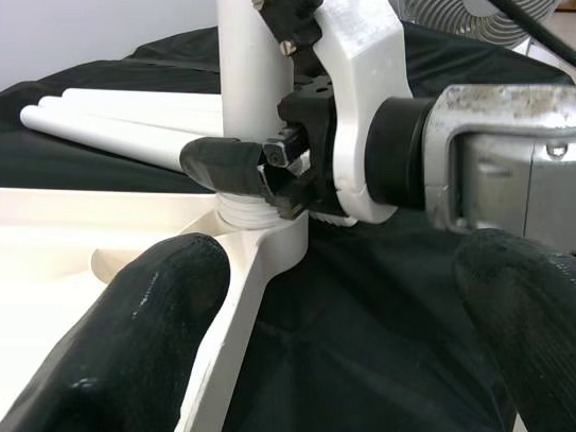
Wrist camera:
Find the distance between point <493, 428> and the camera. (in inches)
About 6.7 in.
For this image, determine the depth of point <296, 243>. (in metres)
Point <296, 243> sits about 0.254 m away.
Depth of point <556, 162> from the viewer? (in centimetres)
The camera is 13.8 cm from point <556, 162>.
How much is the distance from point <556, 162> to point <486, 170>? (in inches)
I'd say 0.9 in.
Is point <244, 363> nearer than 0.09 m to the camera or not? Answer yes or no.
No.
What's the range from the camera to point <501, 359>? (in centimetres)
About 8.1 cm from the camera.
